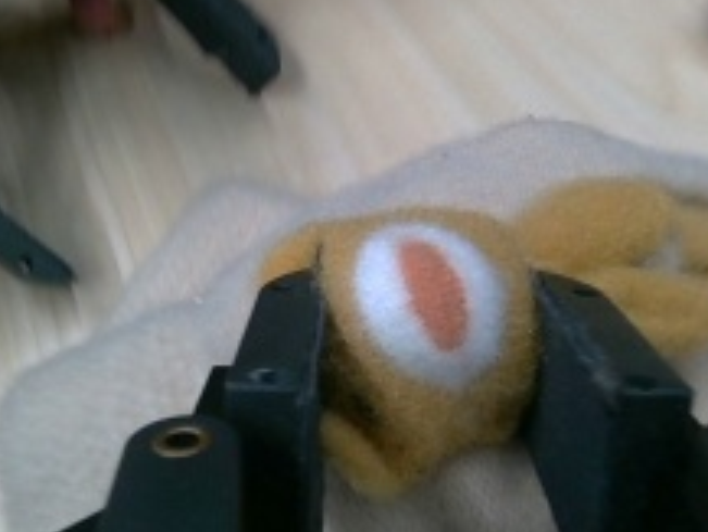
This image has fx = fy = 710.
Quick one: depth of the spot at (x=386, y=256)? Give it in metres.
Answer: roughly 0.087 metres
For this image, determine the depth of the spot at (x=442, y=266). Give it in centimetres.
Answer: roughly 8.6 centimetres
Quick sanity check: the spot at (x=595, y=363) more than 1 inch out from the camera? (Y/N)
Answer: Y
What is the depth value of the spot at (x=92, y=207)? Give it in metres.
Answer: roughly 0.206 metres
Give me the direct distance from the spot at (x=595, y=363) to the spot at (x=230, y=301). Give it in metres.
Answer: roughly 0.064 metres
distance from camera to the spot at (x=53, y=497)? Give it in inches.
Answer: roughly 3.9 inches
